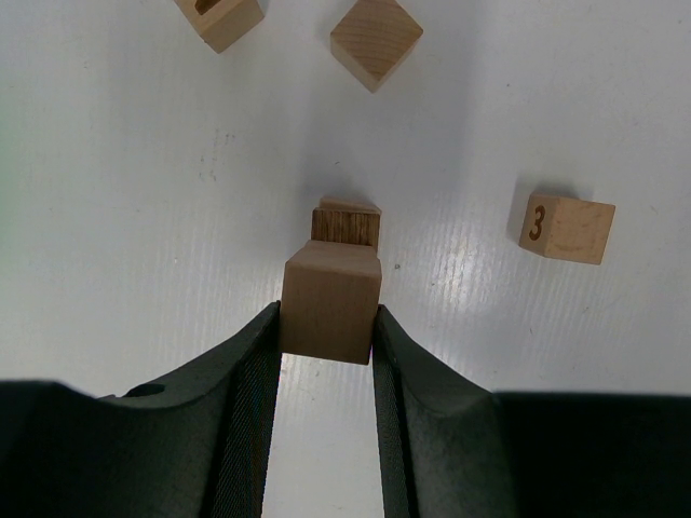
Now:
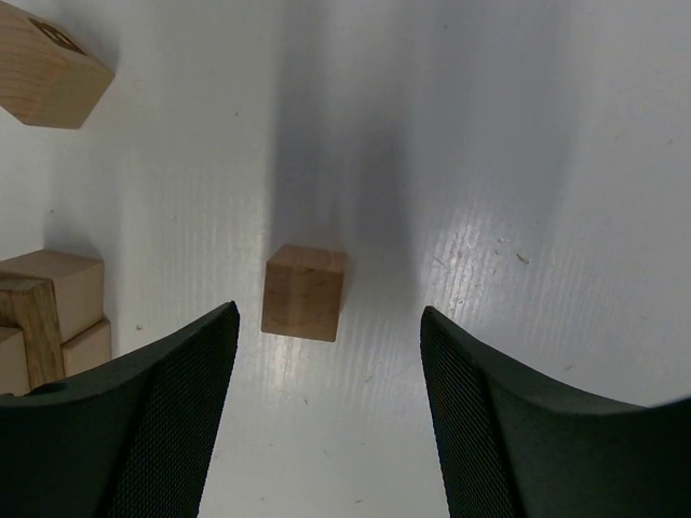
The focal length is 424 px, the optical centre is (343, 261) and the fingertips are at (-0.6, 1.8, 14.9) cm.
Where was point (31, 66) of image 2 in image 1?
[395, 34]
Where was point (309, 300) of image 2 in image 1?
[586, 229]
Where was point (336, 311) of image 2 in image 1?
[605, 238]
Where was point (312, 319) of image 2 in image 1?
[587, 245]
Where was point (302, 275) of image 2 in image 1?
[584, 208]
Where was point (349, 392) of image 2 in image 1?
[568, 321]
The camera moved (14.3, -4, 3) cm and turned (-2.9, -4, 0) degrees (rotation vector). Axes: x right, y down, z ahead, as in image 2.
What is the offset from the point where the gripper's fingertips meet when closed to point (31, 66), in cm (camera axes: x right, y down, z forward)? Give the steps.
In image 1: (395, 34)
Lens distortion: small
Corrected for the turn = (395, 34) rotated by (2.9, 4, 0) degrees = (427, 3)
Parallax in x = 427 - 31 = 396 px
Pixels from centre = 427 - 343 = 84 px
Depth = (focal length × move right - pixels from centre × move ahead) / parallax = (424 × 14.3 - 84 × 3) / 396 = (6063.2 - 252) / 396 = 5811.2 / 396 = 14.7 cm
Right of the camera ≈ -11.0 cm
Down from the camera ≈ -6.9 cm
Offset = (right, down, depth) - fingertips = (-11.0, -6.9, 14.7) - (-0.6, 1.8, 14.9) = (-10.4, -8.7, -0.2) cm
Between the fingers? no
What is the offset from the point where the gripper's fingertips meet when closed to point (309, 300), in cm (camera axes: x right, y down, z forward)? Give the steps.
In image 1: (586, 229)
Lens distortion: small
Corrected for the turn = (586, 229) rotated by (2.9, 4, 0) degrees = (628, 205)
Parallax in x = 628 - 309 = 319 px
Pixels from centre = 628 - 343 = 285 px
Depth = (focal length × move right - pixels from centre × move ahead) / parallax = (424 × 14.3 - 285 × 3) / 319 = (6063.2 - 855) / 319 = 5208.2 / 319 = 16.3 cm
Right of the camera = (x - centre x) × depth / focal length = (309 - 343) × 16.3 / 424 = -1.3 cm
Down from the camera = (y - centre y) × depth / focal length = (300 - 261) × 16.3 / 424 = 1.5 cm
Offset = (right, down, depth) - fingertips = (-1.3, 1.5, 16.3) - (-0.6, 1.8, 14.9) = (-0.7, -0.3, 1.4) cm
Between the fingers? maybe
